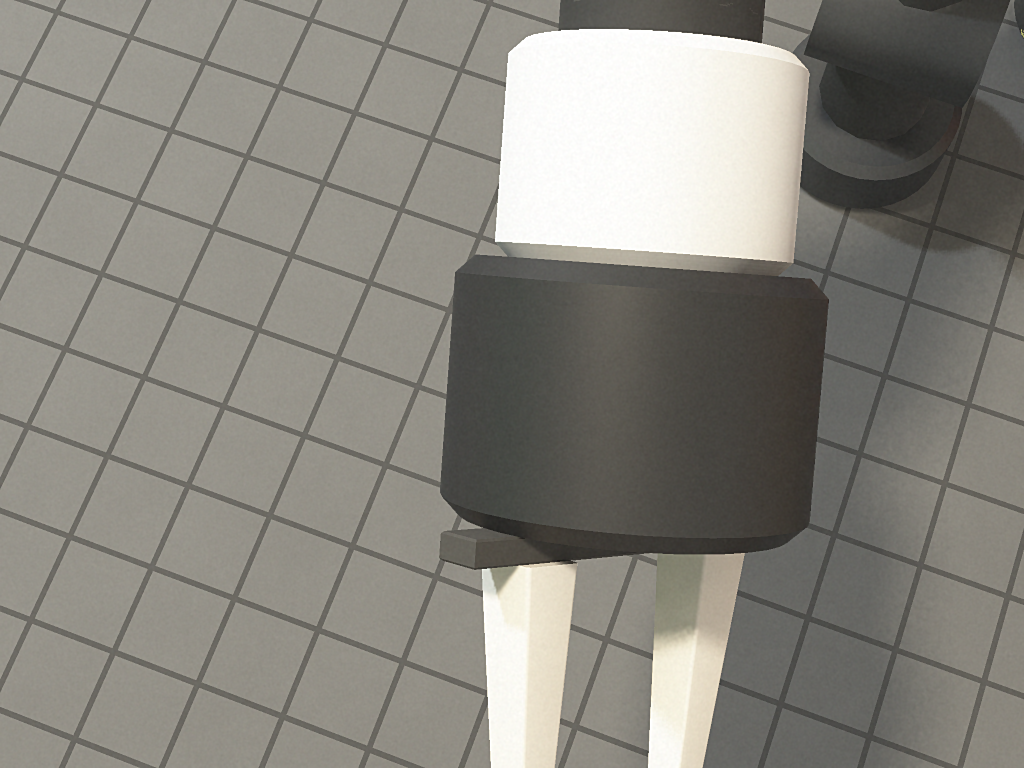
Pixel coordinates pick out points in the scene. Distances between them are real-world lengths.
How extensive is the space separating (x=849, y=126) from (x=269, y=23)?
24.9 cm

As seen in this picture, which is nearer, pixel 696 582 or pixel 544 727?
pixel 544 727

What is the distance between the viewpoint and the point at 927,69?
57.8 centimetres

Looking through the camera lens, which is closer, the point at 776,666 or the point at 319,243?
the point at 776,666

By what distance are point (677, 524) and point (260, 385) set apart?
36.3 cm

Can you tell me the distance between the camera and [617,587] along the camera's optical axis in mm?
627

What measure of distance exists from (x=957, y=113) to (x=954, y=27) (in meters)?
0.093

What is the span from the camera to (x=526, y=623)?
0.329m

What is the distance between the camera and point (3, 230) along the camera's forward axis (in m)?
0.673

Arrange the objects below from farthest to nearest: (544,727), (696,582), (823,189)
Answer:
(823,189) → (696,582) → (544,727)

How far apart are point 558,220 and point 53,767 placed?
1.231ft

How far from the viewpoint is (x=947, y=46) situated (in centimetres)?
57.0

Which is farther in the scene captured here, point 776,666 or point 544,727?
point 776,666

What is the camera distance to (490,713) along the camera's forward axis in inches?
13.41

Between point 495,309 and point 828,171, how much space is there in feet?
1.170

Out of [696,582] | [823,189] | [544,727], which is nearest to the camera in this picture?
[544,727]

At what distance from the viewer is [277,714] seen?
0.612 metres

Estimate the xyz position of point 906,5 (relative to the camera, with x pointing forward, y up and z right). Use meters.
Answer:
(0.567, 0.131, 0.136)

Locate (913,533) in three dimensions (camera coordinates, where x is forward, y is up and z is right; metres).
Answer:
(0.634, -0.058, 0.155)

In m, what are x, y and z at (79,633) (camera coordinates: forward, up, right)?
(0.621, -0.094, -0.163)

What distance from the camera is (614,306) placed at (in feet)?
1.024

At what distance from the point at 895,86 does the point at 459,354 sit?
0.326m

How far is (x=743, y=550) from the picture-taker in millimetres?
326
